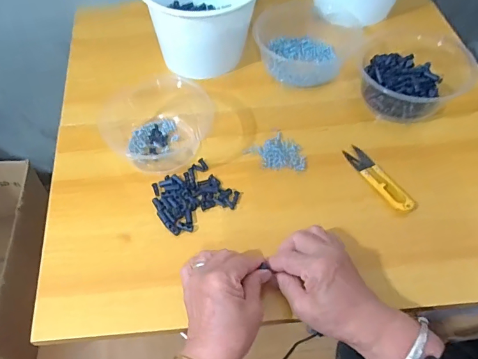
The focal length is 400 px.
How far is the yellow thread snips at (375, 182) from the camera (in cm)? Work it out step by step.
Endpoints: (345, 150), (409, 212)
Physical span ≈ 10.2 cm
Span in pixels = √((409 − 345)² + (212 − 150)²) = 89 px
Distance from the camera = focal length × physical span / span in pixels = 400 × 10.2 / 89 = 45.8 cm
